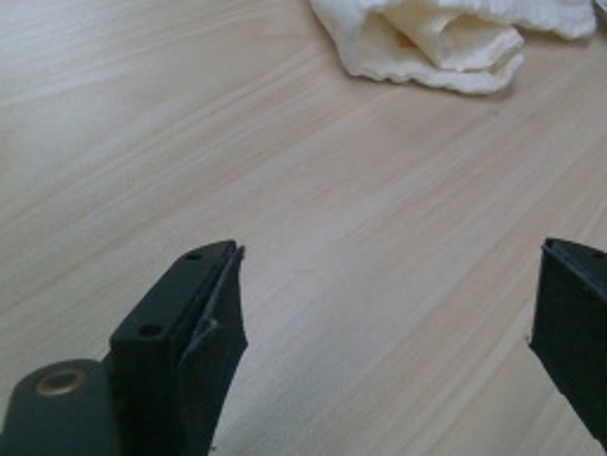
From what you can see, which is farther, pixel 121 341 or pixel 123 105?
pixel 123 105

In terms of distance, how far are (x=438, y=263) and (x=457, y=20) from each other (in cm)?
13.3

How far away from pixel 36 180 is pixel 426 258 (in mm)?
137

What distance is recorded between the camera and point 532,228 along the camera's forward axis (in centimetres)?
19.8

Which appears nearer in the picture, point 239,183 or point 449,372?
point 449,372

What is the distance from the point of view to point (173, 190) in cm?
18.5

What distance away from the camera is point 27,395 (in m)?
0.066

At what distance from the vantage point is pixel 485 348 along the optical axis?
165 mm

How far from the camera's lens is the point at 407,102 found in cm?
23.1

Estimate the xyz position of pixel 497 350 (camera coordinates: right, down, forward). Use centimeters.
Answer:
(6.5, 4.1, 16.5)

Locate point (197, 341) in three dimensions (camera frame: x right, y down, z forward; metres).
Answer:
(-0.016, 0.017, 0.077)

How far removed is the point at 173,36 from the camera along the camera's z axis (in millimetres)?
233

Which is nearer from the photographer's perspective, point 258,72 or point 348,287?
point 348,287

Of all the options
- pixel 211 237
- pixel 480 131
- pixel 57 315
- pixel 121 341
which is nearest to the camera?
pixel 121 341

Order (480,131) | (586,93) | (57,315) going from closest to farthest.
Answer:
(57,315), (480,131), (586,93)

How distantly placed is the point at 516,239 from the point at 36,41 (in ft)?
0.685

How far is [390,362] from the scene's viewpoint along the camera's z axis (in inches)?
6.23

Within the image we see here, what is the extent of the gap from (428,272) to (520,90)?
0.126 m

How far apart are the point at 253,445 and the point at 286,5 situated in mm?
209

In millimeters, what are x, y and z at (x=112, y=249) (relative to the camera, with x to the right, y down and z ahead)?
(-61, 7, 168)

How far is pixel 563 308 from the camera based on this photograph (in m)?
0.088

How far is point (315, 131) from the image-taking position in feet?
0.694

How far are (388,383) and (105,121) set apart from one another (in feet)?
0.460
